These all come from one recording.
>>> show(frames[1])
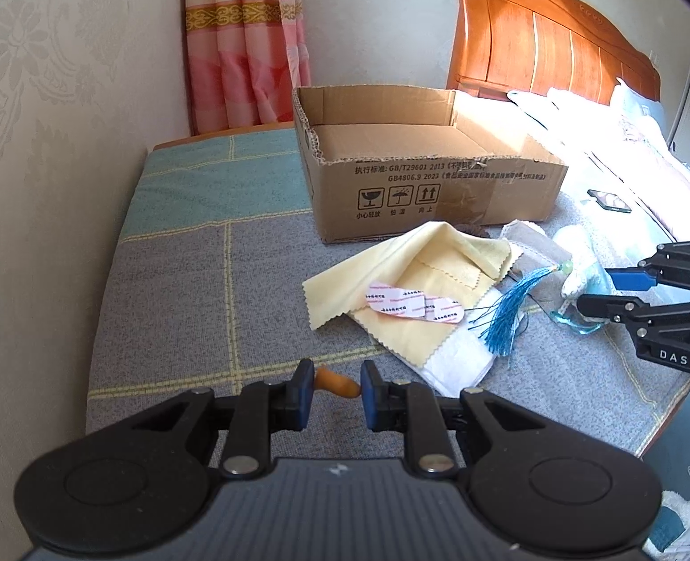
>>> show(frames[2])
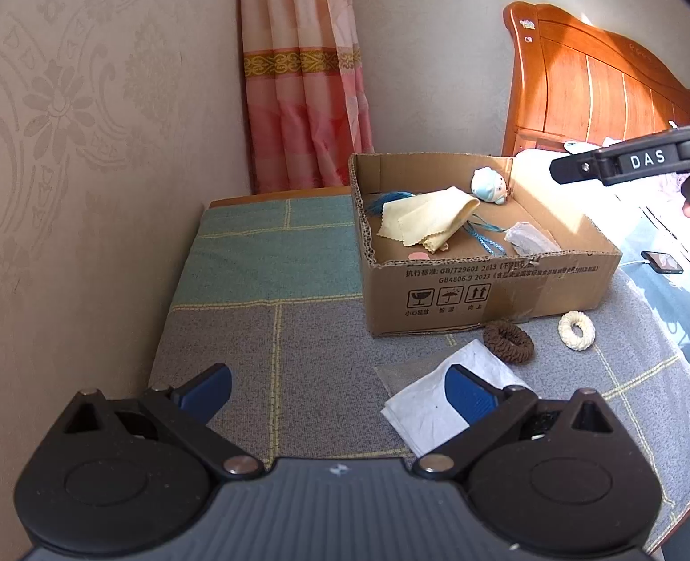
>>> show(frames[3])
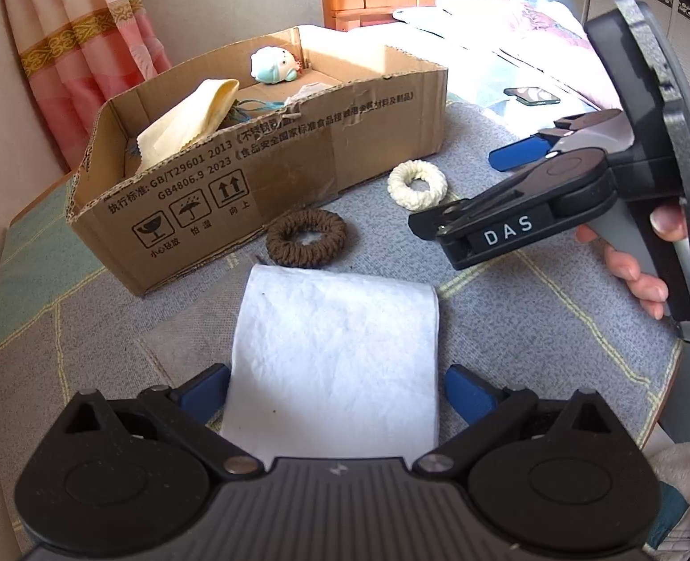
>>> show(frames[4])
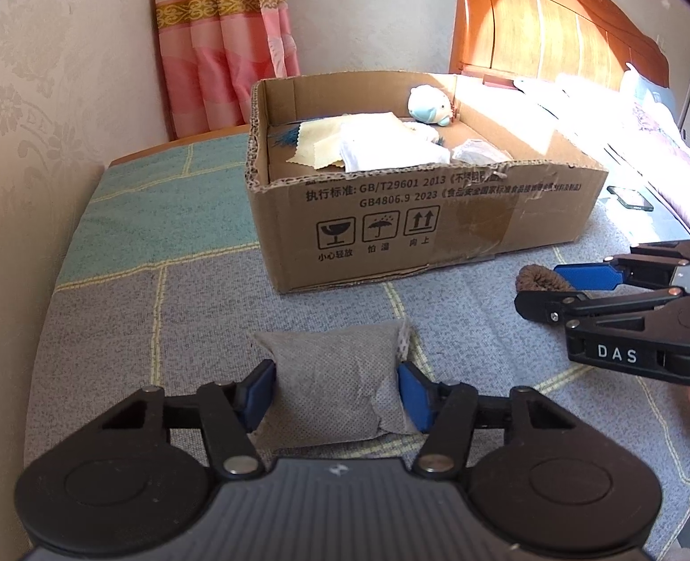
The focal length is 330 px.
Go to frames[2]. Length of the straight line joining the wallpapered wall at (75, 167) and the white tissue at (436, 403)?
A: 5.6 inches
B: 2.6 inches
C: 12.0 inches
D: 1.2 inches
C
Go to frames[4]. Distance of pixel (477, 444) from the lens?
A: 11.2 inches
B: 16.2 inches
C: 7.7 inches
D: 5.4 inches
D
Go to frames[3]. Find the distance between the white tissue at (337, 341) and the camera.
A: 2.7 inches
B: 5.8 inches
B
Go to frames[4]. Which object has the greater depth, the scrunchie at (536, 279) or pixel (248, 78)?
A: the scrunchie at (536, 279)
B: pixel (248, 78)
B
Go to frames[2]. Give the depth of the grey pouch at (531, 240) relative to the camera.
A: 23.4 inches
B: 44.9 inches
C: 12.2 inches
C
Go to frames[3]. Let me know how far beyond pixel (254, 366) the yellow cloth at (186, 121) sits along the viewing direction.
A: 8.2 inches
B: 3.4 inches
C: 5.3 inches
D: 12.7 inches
B
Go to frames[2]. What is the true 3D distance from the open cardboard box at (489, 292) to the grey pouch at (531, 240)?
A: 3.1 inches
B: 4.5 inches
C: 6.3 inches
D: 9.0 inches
B
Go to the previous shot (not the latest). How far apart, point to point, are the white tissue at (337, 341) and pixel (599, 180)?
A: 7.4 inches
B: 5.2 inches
B
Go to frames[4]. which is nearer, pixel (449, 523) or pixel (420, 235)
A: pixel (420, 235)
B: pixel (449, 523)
B
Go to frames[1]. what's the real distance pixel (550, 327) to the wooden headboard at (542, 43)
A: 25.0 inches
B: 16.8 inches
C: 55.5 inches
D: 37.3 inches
C
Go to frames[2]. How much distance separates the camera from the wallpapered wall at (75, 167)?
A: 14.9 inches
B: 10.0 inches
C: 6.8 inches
C
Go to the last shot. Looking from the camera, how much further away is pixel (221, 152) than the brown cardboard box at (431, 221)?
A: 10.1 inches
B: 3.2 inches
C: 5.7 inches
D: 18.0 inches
C
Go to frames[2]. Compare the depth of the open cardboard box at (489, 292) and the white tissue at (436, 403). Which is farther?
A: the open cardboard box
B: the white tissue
A
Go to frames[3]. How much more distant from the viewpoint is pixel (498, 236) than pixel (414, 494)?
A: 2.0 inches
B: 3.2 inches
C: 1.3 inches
B
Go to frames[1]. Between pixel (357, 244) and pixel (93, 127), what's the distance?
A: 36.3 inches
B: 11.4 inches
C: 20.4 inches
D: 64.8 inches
B
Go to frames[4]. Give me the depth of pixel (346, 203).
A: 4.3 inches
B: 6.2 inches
B
